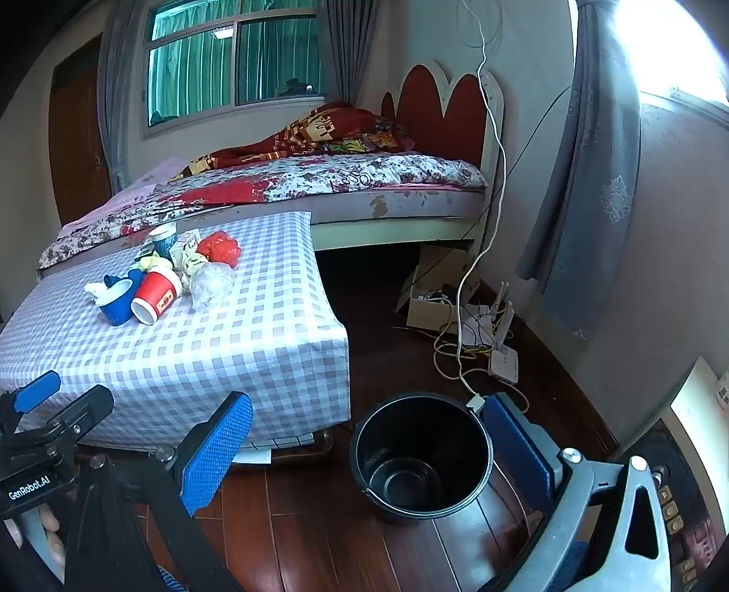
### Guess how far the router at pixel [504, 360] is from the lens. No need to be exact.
Maybe 834 millimeters.

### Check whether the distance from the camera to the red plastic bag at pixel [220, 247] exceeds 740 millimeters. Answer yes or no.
No.

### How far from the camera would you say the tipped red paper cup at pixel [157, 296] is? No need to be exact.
Its depth is about 345 millimeters.

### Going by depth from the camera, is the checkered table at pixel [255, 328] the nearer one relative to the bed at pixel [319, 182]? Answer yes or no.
Yes.

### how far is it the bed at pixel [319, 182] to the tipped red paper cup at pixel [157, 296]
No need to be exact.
roughly 616 millimeters

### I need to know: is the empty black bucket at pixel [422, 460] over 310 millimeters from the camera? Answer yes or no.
Yes.

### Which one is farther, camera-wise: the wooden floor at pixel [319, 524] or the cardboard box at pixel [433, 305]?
The cardboard box is the farther one.

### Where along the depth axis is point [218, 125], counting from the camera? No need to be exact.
It's about 1591 millimeters away.

